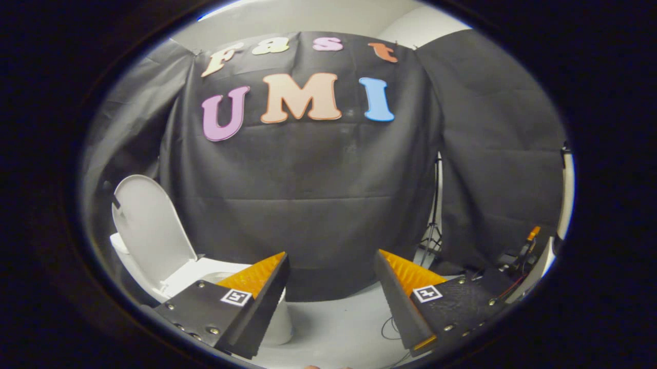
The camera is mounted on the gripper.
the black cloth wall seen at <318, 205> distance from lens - 76 centimetres
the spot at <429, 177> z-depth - 85 centimetres
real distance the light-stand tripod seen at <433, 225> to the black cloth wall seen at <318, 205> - 69 centimetres
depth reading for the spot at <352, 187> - 76 centimetres
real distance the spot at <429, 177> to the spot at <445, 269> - 68 centimetres
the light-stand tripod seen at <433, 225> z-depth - 86 centimetres
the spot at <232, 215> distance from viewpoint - 75 centimetres
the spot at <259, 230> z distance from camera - 76 centimetres
